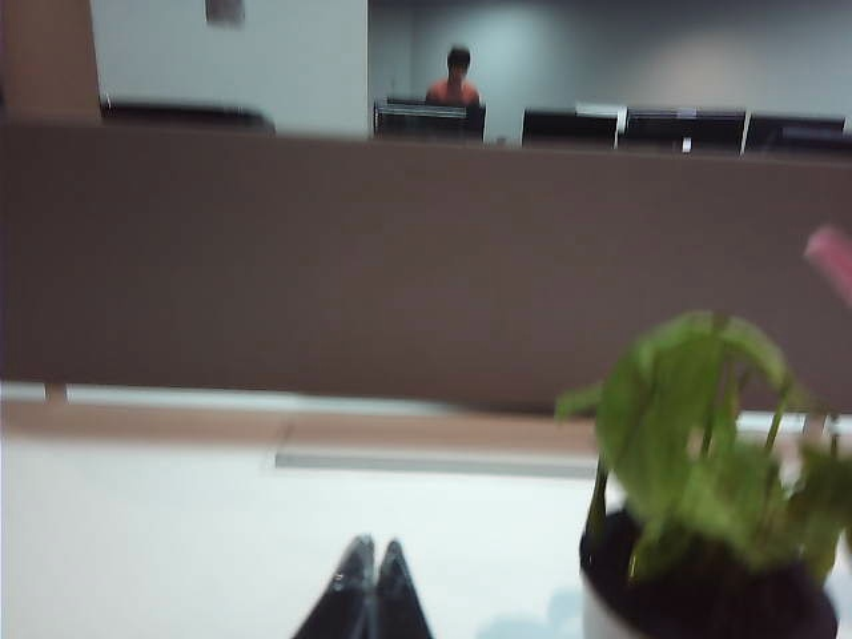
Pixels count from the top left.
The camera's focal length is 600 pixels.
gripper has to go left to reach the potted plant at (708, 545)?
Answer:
nope
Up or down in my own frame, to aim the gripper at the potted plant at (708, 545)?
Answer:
down
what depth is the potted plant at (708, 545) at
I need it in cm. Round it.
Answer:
about 32 cm
